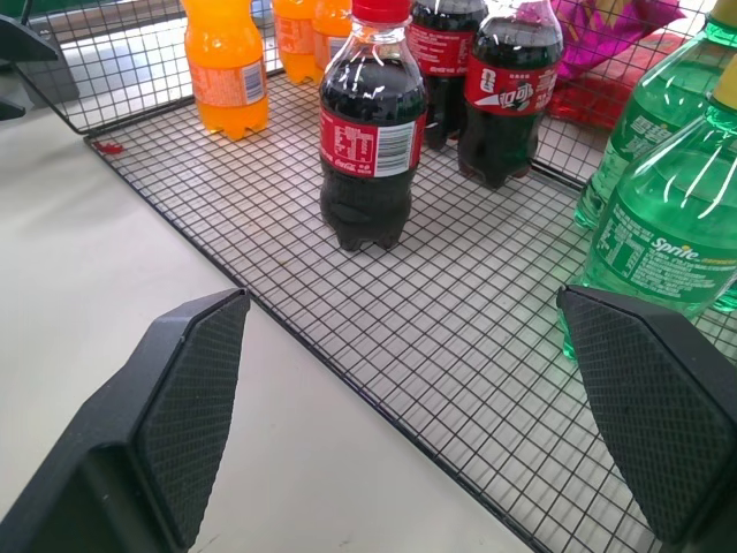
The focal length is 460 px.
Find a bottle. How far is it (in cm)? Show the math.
Pixel: (372, 89)
Edge pixels: (320, 125), (424, 125)
Span in pixels = 424 - 320 = 104 px
True span ≈ 5.9 cm
Distance = focal length × true span / span in pixels = 460 × 5.9 / 104 = 26.1 cm
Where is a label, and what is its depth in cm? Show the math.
Pixel: (364, 150)
Edge pixels: (321, 141), (420, 147)
Span in pixels = √((420 - 321)² + (147 - 141)²) = 99 px
True span ≈ 5.8 cm
Distance = focal length × true span / span in pixels = 460 × 5.8 / 99 = 26.9 cm
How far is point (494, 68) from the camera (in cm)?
30.0
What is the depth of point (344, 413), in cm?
23.0
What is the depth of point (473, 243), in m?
0.324
